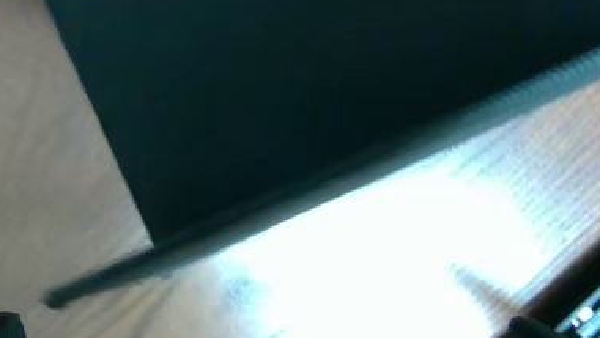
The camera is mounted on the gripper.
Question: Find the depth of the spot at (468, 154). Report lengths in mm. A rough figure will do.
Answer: Approx. 322 millimeters.

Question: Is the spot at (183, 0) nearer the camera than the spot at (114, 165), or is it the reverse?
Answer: The spot at (183, 0).

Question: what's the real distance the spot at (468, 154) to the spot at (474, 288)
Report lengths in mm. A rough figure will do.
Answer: Approx. 94 millimeters.

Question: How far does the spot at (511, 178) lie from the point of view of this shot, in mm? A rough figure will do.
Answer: Approx. 333 millimeters.

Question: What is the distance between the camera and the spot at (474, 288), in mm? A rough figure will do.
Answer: Approx. 351 millimeters.

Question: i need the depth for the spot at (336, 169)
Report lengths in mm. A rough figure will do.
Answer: Approx. 156 millimeters.

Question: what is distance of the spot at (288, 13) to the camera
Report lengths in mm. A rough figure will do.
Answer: Approx. 153 millimeters.

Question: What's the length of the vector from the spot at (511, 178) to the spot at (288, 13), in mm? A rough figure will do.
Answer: Approx. 232 millimeters.

